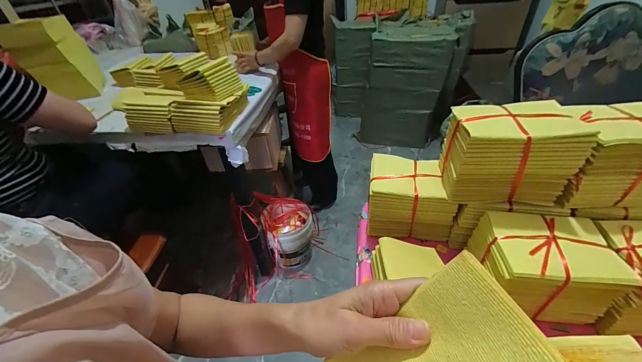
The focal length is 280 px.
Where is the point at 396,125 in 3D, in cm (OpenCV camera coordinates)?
(57.1, -42.0, 211.1)

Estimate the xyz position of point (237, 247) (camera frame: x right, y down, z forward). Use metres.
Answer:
(-0.405, 0.322, 1.344)

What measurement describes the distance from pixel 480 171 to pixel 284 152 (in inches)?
41.42

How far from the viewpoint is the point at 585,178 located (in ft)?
1.375

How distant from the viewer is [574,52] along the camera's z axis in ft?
2.878

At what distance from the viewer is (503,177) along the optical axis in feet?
1.430

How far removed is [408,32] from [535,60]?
3.861 feet

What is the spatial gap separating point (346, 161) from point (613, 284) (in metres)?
1.737

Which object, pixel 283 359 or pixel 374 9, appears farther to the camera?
pixel 374 9

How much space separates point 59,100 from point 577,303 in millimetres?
1224

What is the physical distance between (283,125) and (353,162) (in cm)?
77.7

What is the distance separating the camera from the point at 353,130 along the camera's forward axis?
2.331m

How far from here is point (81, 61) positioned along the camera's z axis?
1.245 meters

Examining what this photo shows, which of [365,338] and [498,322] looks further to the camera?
[365,338]

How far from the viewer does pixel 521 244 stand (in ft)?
1.348

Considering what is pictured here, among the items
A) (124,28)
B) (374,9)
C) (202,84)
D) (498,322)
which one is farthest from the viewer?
(374,9)

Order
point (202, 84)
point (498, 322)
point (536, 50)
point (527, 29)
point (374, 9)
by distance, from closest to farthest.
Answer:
1. point (498, 322)
2. point (202, 84)
3. point (536, 50)
4. point (527, 29)
5. point (374, 9)

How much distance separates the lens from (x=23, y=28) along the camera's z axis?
1016 millimetres

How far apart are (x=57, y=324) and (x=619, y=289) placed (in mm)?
602

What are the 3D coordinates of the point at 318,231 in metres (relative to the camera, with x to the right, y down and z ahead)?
(-0.013, 0.287, 1.568)

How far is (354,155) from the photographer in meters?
2.076

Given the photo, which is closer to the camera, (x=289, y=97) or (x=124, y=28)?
(x=289, y=97)

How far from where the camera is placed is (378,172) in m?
0.604
